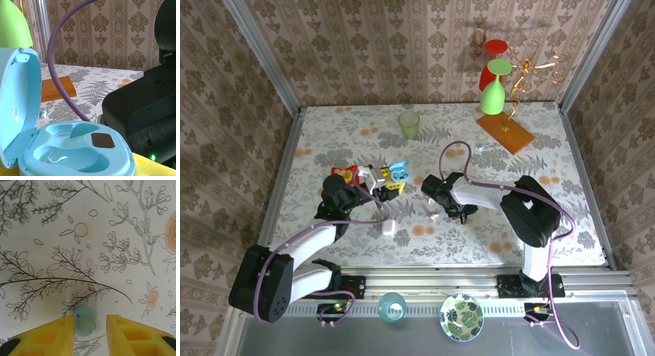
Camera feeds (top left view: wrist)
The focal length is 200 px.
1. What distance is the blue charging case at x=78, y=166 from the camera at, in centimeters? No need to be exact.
6 centimeters
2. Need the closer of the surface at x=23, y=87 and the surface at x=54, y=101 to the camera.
the surface at x=23, y=87
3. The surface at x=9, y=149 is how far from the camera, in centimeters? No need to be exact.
7 centimeters
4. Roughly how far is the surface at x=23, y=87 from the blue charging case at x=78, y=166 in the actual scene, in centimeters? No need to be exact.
5 centimeters
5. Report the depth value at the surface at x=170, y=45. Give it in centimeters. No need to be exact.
18 centimeters
